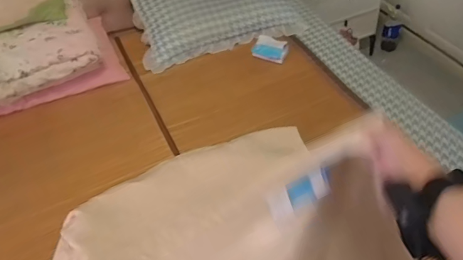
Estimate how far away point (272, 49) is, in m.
1.882
